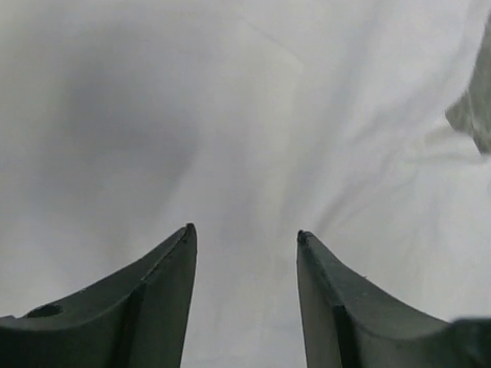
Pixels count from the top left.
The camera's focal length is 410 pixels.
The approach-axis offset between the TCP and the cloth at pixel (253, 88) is eleven centimetres.
